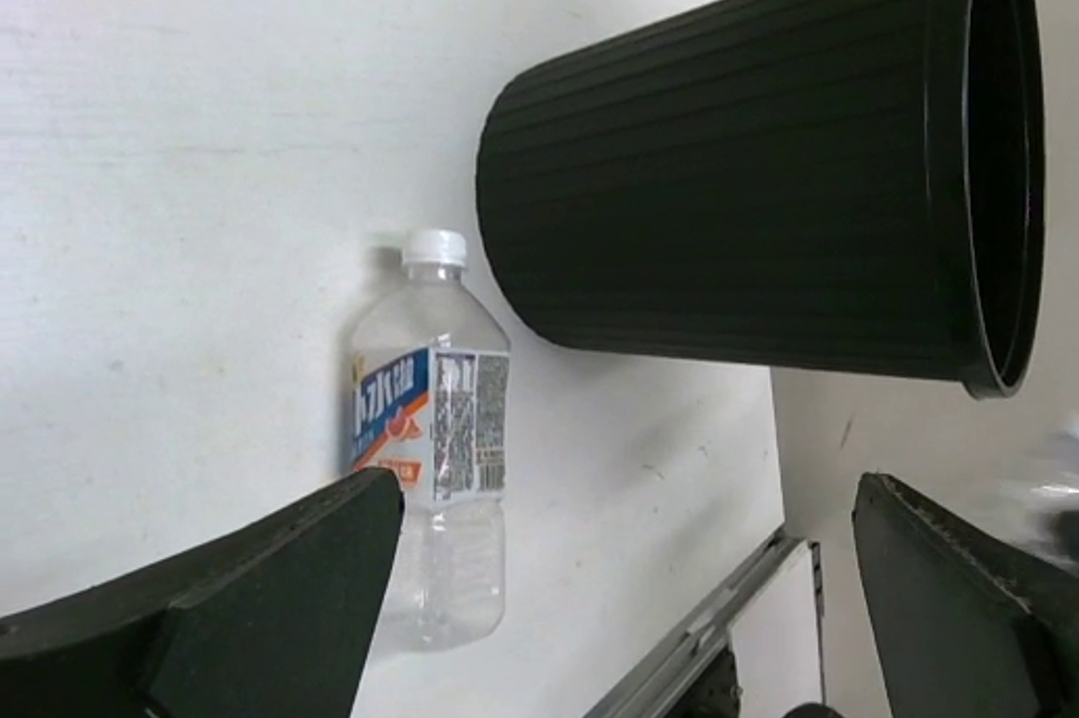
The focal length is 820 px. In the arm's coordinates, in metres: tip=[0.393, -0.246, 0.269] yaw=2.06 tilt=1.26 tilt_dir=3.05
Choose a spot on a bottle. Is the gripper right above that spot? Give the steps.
Bottle: pixel (428, 347)
Where the gripper would land: (4, 457)
Gap right in the picture ≈ 0.136 m
Gap up in the picture ≈ 0.047 m
Picture right, in the arm's axes = (cos(yaw), sin(yaw)) = (cos(2.06), sin(2.06)) = (-0.470, 0.883)
Picture up, in the arm's axes = (-sin(yaw), cos(yaw)) = (-0.883, -0.470)
Move = gap right × picture right + gap up × picture up = 0.136 × (-0.470, 0.883) + 0.047 × (-0.883, -0.470) = (-0.105, 0.098) m
Goal = tip + move = (0.393, -0.246) + (-0.105, 0.098) = (0.288, -0.148) m
Distance to move = √((-0.105)² + 0.098²) = 0.144 m
Lined up (within 0.02 m)? 0.144 ≥ 0.02, so no
